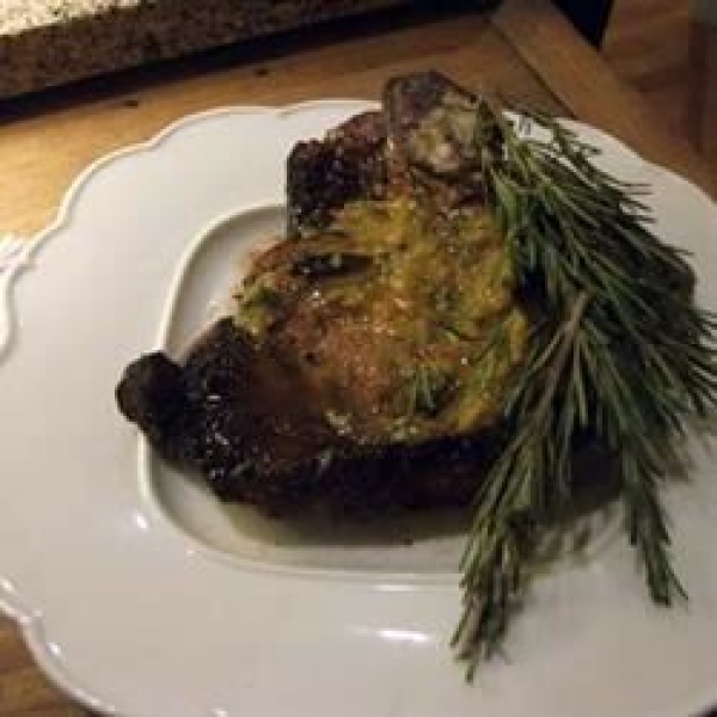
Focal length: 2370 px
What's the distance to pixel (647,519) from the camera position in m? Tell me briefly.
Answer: Estimated at 0.77 meters.
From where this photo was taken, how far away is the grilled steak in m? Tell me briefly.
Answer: 0.81 meters, roughly.
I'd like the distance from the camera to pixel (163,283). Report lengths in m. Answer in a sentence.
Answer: The camera is 0.87 meters from pixel (163,283).
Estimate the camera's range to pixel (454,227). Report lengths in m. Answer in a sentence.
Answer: Pixel (454,227) sits about 0.83 meters away.
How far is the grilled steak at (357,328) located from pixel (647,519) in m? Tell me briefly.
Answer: Best guess: 0.12 meters.
